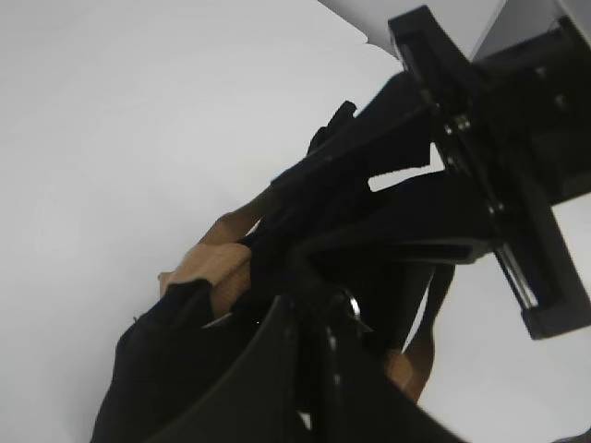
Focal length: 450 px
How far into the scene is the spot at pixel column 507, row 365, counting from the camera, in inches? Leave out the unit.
16.7

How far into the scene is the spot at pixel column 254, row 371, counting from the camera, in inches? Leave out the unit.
3.2

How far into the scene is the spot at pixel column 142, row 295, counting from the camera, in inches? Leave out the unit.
15.8

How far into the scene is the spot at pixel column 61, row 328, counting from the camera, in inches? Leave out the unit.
14.5

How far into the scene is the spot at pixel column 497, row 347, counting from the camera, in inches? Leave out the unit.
17.2

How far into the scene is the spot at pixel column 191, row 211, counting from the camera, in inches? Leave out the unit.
18.8

